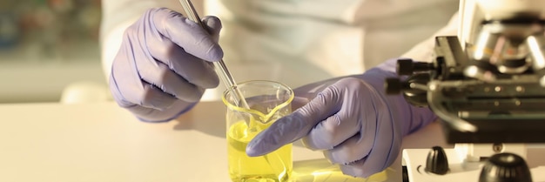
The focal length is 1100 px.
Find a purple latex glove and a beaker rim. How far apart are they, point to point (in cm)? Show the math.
Purple latex glove: at (347, 123), depth ≈ 90.2 cm
Beaker rim: at (253, 111), depth ≈ 91.2 cm
Offset in the image plane ≈ 7.8 cm
Depth offset = 91.2 - 90.2 = 1.0 cm
Total distance = √(offset in the image plane² + depth offset²) = √(7.8² + 1.0²) = 7.9 cm
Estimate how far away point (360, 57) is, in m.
1.186
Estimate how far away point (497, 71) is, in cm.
74.5
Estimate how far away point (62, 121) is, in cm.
109.3
